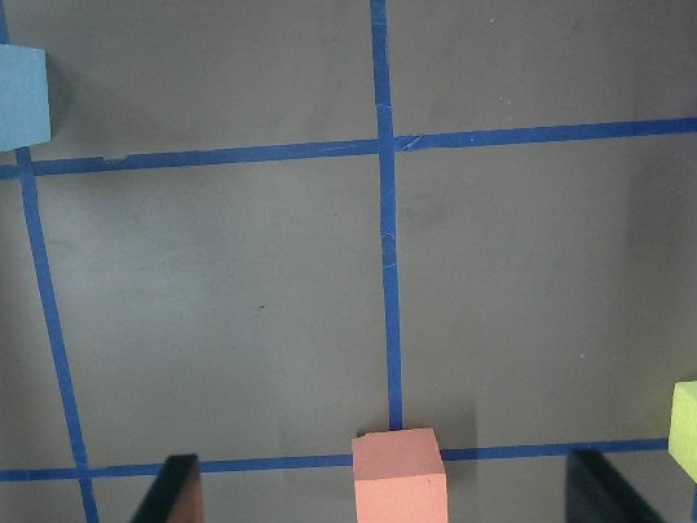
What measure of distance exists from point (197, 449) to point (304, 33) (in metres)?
0.317

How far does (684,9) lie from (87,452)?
52.5 centimetres

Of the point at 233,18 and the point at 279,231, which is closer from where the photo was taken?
the point at 233,18

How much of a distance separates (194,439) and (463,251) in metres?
0.249

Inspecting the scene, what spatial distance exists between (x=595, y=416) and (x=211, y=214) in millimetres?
322

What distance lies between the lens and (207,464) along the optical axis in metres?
0.471

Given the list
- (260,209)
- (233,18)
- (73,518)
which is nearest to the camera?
(233,18)

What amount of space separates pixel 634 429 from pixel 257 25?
0.401 metres

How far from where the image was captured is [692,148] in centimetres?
40.5

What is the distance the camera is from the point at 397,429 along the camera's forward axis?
46.3 cm

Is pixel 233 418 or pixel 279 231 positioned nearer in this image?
pixel 279 231

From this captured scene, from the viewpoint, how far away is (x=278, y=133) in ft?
1.312

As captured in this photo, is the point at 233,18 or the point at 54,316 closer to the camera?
the point at 233,18

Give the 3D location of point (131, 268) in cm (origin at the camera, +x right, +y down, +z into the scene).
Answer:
(-15.5, 0.5, 42.5)

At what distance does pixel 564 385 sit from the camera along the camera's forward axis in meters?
0.454

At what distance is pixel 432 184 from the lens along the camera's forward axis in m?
0.410

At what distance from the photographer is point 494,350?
44.5 centimetres

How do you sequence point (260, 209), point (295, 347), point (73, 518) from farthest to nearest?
1. point (73, 518)
2. point (295, 347)
3. point (260, 209)

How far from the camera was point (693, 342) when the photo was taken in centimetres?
44.5

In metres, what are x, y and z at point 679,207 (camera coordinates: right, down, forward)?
(0.227, -0.037, 0.416)

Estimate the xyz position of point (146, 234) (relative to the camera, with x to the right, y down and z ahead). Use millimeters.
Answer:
(-141, -19, 418)

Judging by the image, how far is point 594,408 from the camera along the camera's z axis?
0.460 m

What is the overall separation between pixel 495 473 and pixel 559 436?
56 millimetres
